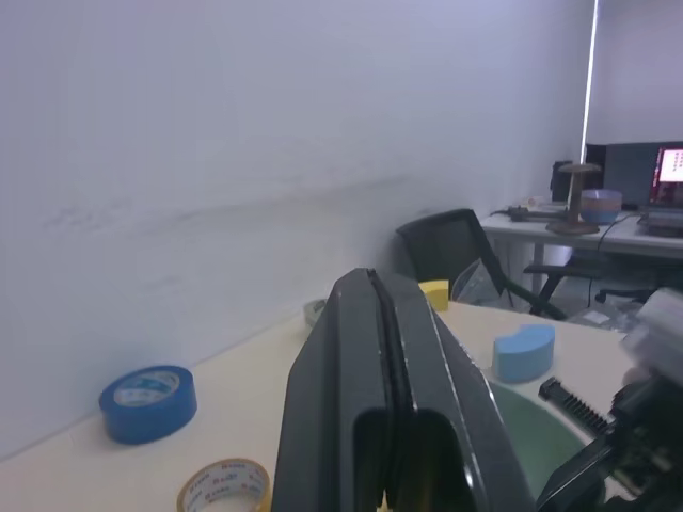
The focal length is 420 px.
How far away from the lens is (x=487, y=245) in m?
1.287

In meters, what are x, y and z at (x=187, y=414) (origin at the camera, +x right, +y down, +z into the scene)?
(-0.198, 0.202, 0.540)

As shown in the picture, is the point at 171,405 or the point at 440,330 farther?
the point at 171,405

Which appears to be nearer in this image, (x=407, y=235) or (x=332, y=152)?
(x=332, y=152)

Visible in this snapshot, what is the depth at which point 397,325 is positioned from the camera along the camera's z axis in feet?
0.233

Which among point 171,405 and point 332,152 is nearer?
point 171,405

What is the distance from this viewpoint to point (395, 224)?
1050 millimetres

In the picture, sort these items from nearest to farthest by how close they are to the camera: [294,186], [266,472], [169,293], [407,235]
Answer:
[266,472]
[169,293]
[294,186]
[407,235]

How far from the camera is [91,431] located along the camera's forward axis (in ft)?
1.773

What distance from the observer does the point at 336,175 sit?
87.4cm

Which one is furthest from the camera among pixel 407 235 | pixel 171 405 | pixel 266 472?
pixel 407 235

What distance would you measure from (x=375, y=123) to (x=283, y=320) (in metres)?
0.478

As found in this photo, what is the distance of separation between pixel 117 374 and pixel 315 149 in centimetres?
51.7

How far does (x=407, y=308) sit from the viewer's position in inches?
2.96

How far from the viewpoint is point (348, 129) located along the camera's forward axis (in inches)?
34.62

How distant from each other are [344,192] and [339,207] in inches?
1.33

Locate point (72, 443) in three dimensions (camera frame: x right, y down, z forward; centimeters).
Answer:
(-33.7, 23.3, 52.2)

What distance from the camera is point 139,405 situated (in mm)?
538

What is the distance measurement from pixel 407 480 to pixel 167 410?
52.6 centimetres

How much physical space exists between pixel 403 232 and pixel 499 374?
19.99 inches

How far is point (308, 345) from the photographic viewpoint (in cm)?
7.3

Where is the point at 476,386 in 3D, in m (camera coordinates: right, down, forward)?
(0.020, 0.019, 0.063)

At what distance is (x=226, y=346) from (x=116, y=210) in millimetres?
285
